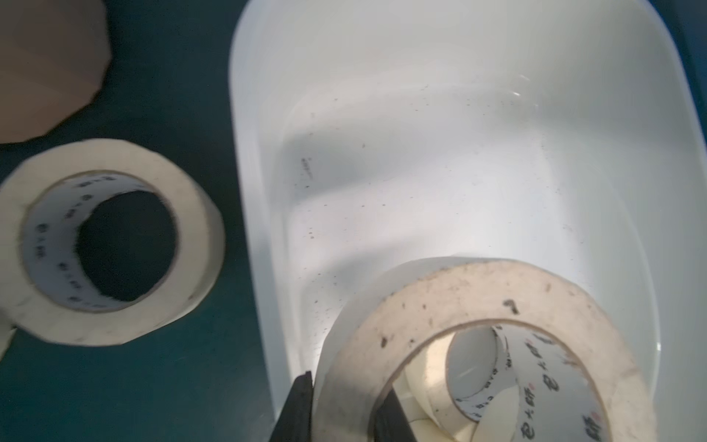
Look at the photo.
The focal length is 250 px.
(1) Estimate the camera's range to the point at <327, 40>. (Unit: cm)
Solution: 15.8 cm.
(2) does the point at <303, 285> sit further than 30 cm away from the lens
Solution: No.
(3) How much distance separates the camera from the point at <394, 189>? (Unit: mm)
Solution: 218 mm.
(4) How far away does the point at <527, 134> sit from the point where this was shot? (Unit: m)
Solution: 0.252 m.
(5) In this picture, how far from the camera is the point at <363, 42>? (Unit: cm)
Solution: 17.2 cm.
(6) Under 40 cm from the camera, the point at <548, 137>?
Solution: Yes.
